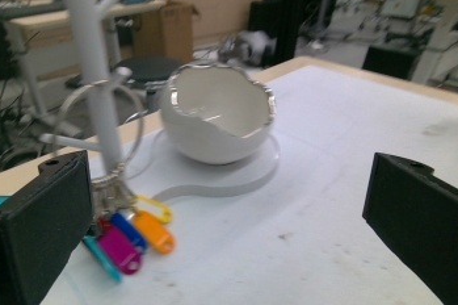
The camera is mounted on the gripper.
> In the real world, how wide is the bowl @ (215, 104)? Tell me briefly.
My estimate is 13.3 centimetres.
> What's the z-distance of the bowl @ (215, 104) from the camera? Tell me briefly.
Maybe 38.1 centimetres.
